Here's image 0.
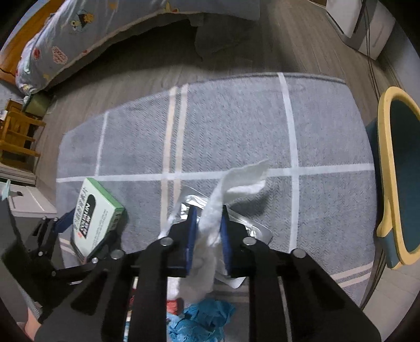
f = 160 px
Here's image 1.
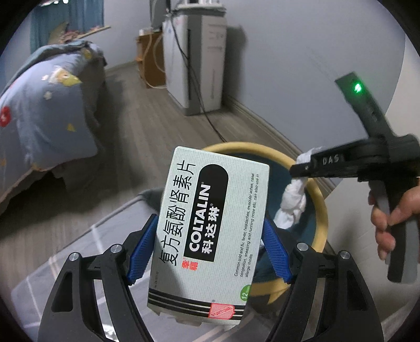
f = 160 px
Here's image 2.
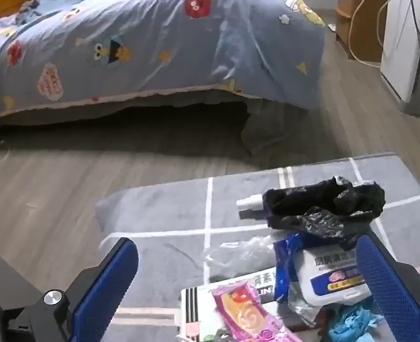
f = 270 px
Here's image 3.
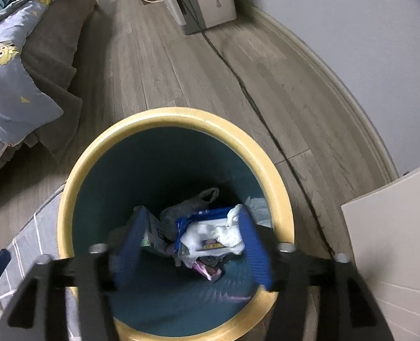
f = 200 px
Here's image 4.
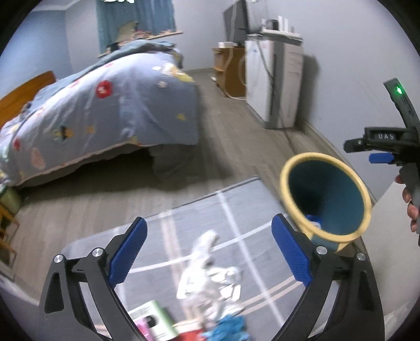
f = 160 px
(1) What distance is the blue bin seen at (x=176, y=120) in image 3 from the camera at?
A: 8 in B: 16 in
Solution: A
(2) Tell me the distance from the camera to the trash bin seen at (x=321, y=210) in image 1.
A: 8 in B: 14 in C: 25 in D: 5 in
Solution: A
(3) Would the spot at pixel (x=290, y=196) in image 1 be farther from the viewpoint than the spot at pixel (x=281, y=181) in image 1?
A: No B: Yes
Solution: A
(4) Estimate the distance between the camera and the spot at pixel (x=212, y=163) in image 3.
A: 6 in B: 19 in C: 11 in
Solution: C
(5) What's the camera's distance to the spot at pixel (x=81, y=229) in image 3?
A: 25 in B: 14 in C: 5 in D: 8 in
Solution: D
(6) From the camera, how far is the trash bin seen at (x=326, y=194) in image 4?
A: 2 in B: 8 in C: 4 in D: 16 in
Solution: D
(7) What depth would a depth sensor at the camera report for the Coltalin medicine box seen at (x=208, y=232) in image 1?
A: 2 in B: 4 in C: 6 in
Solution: B
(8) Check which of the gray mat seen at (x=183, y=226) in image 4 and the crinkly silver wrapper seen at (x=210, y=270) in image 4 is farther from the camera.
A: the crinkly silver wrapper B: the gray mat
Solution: B
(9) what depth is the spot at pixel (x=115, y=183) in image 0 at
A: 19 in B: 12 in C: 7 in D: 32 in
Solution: C
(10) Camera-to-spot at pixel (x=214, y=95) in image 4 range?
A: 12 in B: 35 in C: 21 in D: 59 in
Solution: D
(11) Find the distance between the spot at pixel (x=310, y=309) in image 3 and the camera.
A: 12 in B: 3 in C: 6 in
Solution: A
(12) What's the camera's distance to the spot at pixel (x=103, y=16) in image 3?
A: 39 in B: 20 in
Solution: A
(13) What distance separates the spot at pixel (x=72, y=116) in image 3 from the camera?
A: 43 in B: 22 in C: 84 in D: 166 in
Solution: B
